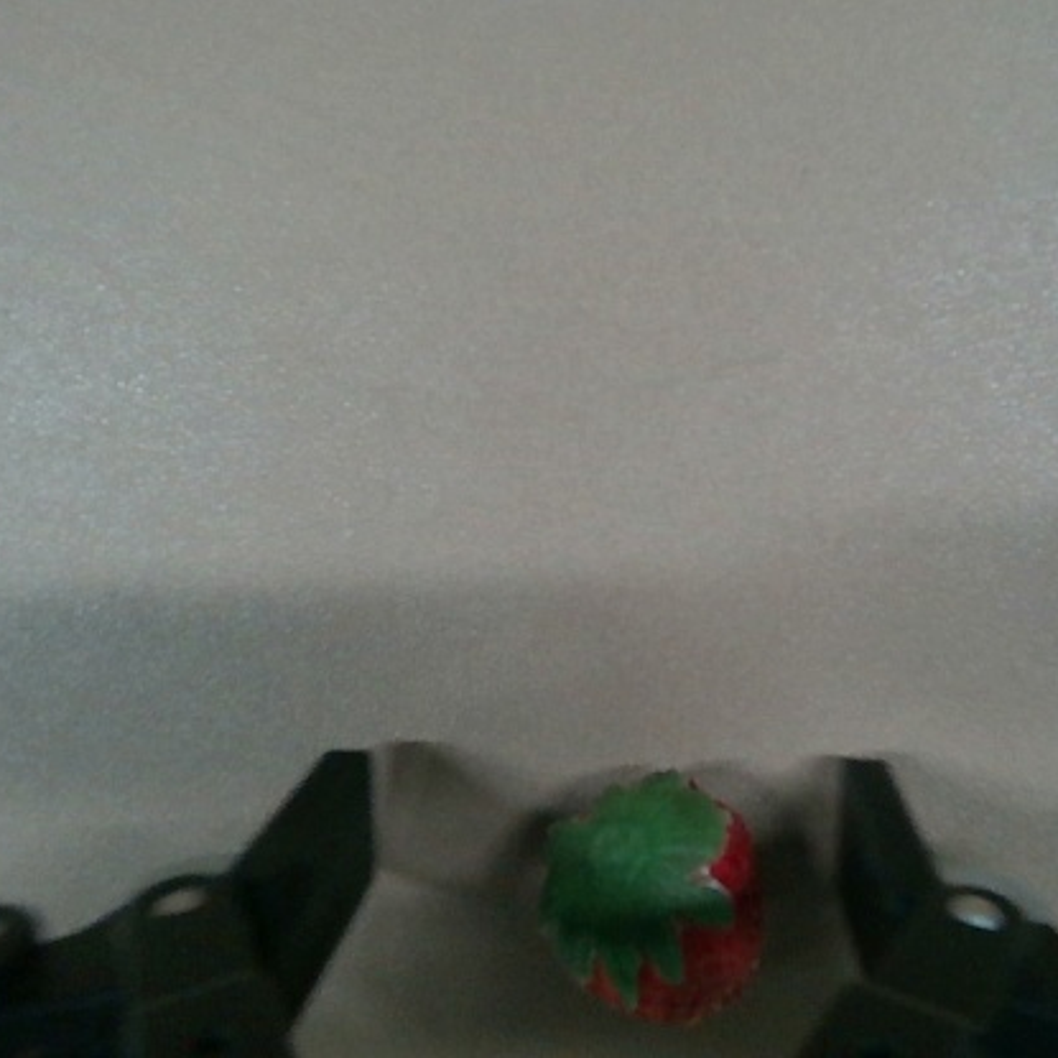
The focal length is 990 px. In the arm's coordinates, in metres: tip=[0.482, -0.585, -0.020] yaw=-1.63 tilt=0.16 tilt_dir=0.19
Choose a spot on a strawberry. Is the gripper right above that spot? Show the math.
Strawberry: at (651, 903)
Going straight down, the gripper lands at: (606, 830)
Gap right in the picture ≈ 0.010 m
Gap up in the picture ≈ 0.003 m
Picture right, in the arm's axes = (cos(yaw), sin(yaw)) = (cos(-1.63), sin(-1.63)) = (-0.059, -0.998)
Picture up, in the arm's axes = (-sin(yaw), cos(yaw)) = (0.998, -0.059)
Move = gap right × picture right + gap up × picture up = 0.010 × (-0.059, -0.998) + 0.003 × (0.998, -0.059) = (0.002, -0.010) m
New position = tip + move = (0.482, -0.585) + (0.002, -0.010) = (0.484, -0.595) m
Distance to move = √(0.002² + (-0.010)²) = 0.010 m
Lined up (within 0.02 m)? 0.010 < 0.02, so yes
